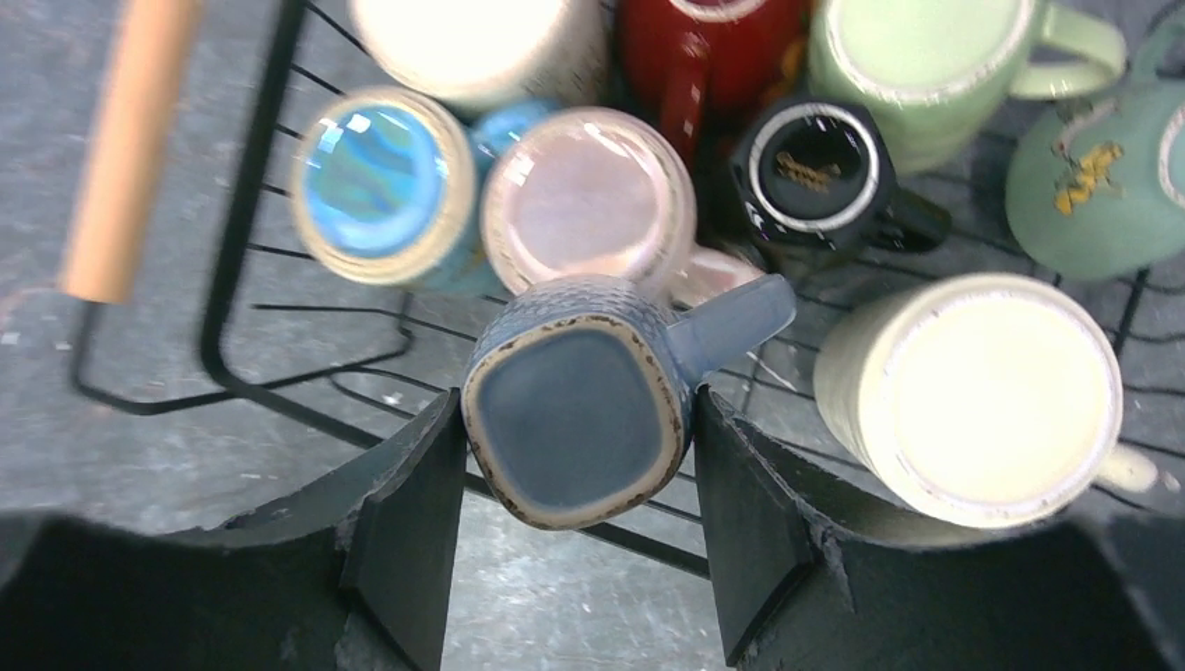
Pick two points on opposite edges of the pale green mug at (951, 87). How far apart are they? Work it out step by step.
Physical size ≈ 13.3 cm
Edges: (811, 87), (1104, 87)
Size in the image = 1104 - 811 = 293 px
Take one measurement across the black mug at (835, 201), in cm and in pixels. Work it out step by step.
Physical size ≈ 6.1 cm
Edges: (821, 99), (844, 258)
Size in the image = sqrt((844 - 821)^2 + (258 - 99)^2) = 161 px
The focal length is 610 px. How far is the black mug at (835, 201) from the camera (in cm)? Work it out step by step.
Distance = focal length * physical size / size in the image = 610 * 6.1 / 161 = 23.1 cm
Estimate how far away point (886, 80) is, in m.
0.24
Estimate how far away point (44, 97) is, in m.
0.45
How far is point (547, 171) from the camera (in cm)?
23.7
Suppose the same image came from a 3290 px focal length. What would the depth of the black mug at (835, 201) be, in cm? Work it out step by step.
Distance = focal length * physical size / size in the image = 3290 * 6.1 / 161 = 124.7 cm
